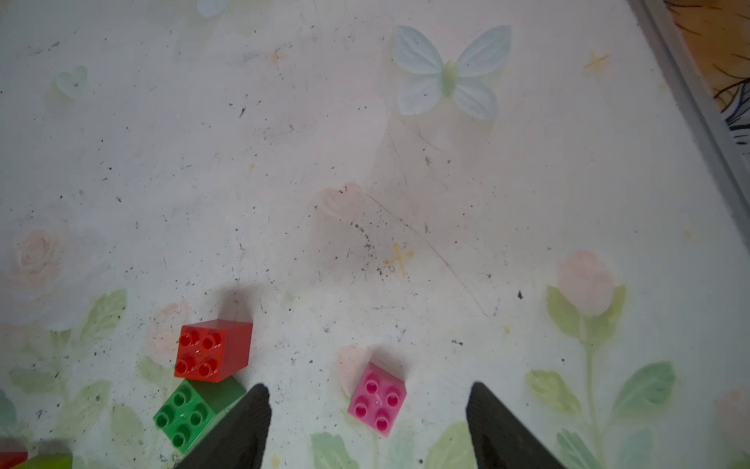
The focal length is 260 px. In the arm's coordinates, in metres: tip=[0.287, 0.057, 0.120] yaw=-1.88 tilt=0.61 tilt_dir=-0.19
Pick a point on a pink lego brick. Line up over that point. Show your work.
Pink lego brick: at (379, 396)
Going straight down, the gripper lands at: (381, 335)
Error right in the image ≈ 0.000 m
Error up in the image ≈ -0.036 m
Image right, in the arm's axes = (cos(yaw), sin(yaw)) = (cos(-1.88), sin(-1.88)) = (-0.304, -0.953)
Image up, in the arm's axes = (-sin(yaw), cos(yaw)) = (0.953, -0.304)
Move = error right · image right + error up · image up = 0.000 · (-0.304, -0.953) + (-0.036) · (0.953, -0.304) = (-0.034, 0.011) m
New position = tip + move = (0.287, 0.057) + (-0.034, 0.011) = (0.253, 0.068) m
Length of the move = √((-0.034)² + 0.011²) = 0.036 m
Lined up before moving (within 0.02 m)? 0.036 ≥ 0.02, so no
